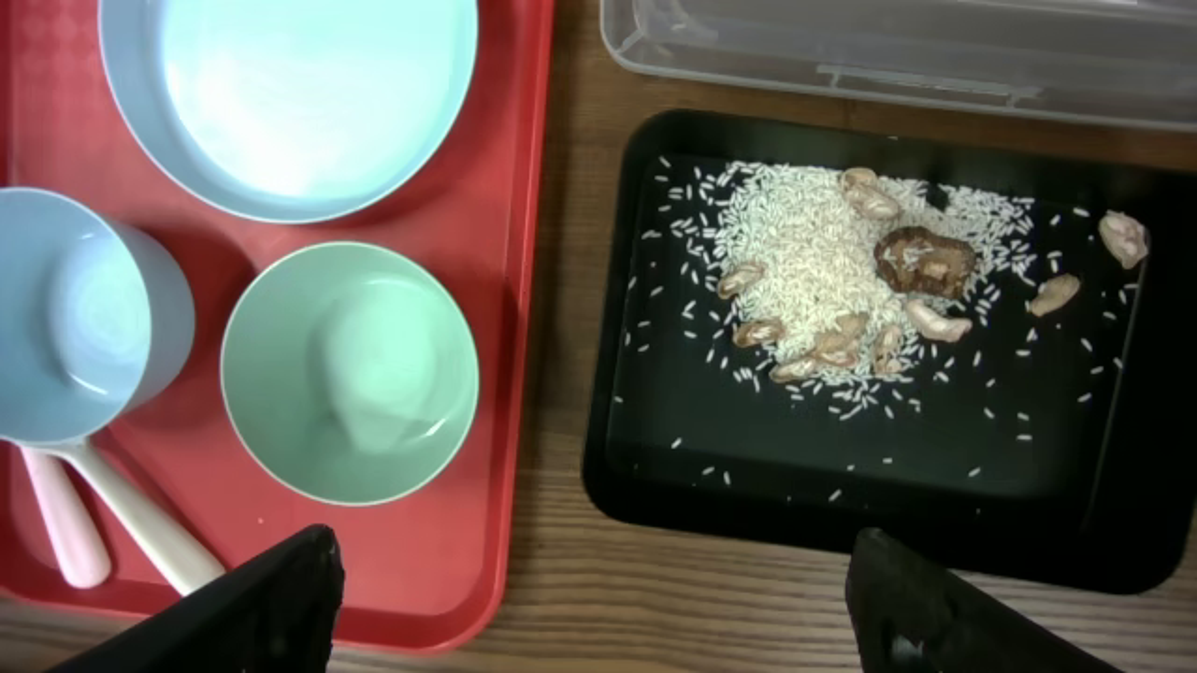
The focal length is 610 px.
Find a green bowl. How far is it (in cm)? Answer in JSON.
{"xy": [346, 356], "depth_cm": 31.5}
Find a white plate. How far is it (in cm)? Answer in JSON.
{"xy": [288, 96], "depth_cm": 30.5}
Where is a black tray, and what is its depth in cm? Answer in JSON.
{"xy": [1070, 515], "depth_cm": 30.1}
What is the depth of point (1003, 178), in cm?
27.9
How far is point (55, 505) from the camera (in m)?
0.323
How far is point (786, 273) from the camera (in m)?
0.296
